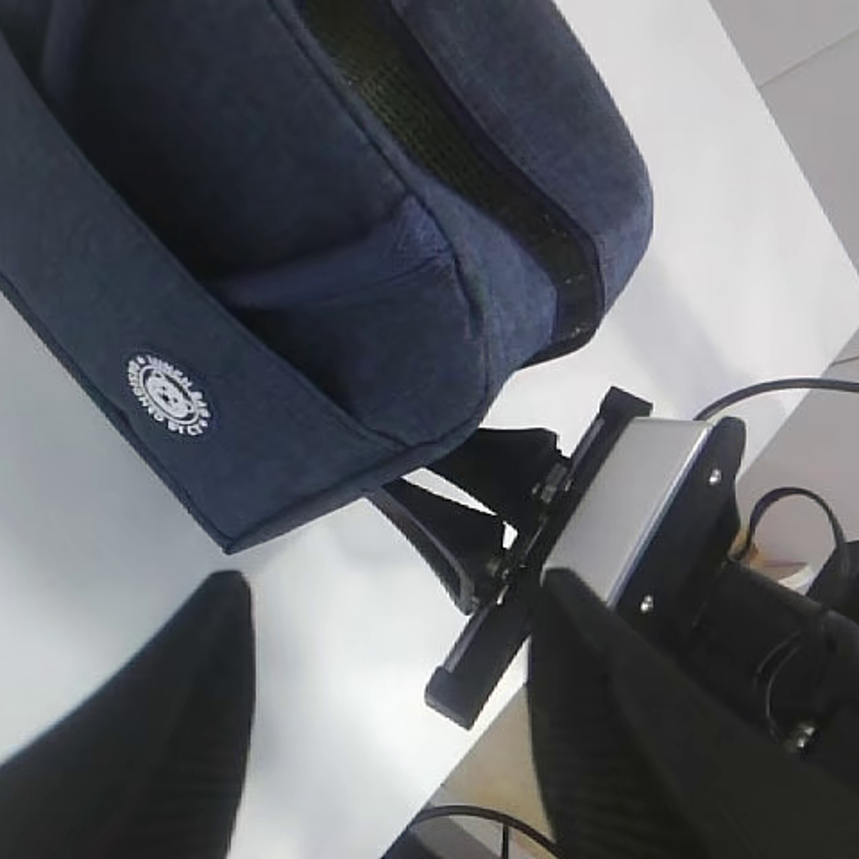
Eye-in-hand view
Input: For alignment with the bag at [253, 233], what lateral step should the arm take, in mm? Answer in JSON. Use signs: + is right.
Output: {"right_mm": -39}
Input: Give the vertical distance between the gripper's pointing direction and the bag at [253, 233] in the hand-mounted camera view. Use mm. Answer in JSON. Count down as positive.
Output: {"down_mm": -30}
